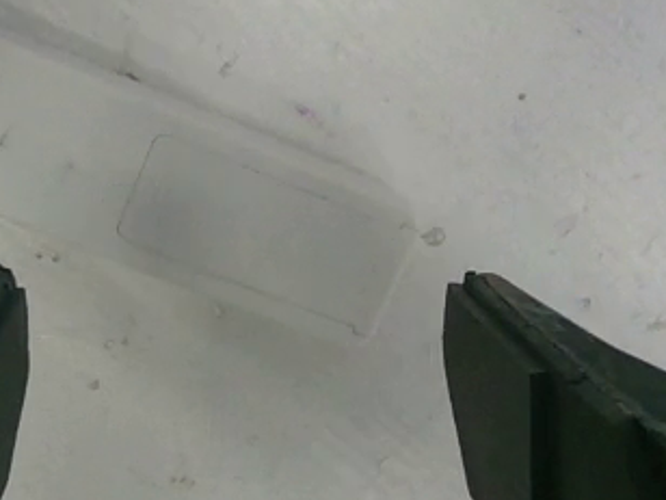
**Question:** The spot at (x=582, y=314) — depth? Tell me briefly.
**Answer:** In camera coordinates, the spot at (x=582, y=314) has a depth of 24.4 cm.

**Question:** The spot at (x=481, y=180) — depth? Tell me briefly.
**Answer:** In camera coordinates, the spot at (x=481, y=180) has a depth of 22.8 cm.

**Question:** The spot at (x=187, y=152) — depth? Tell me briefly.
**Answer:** In camera coordinates, the spot at (x=187, y=152) has a depth of 19.5 cm.

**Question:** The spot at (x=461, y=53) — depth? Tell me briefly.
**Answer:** In camera coordinates, the spot at (x=461, y=53) has a depth of 21.8 cm.

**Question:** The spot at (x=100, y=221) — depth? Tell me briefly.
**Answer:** In camera coordinates, the spot at (x=100, y=221) has a depth of 19.3 cm.

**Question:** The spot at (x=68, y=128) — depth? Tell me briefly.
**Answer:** In camera coordinates, the spot at (x=68, y=128) has a depth of 18.6 cm.

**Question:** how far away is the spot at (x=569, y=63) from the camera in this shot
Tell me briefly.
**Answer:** Measured from the camera, the spot at (x=569, y=63) is 22.3 cm away.

